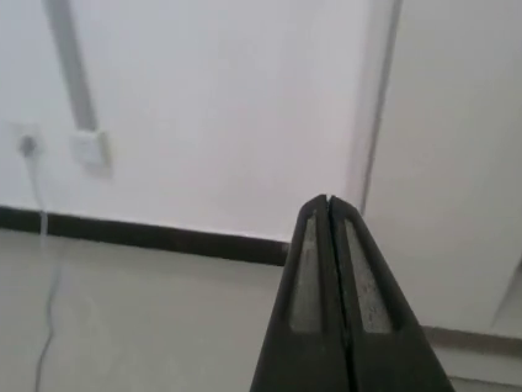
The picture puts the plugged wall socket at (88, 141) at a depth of 88.3 cm.
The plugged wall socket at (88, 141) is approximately 7.6 cm in width.
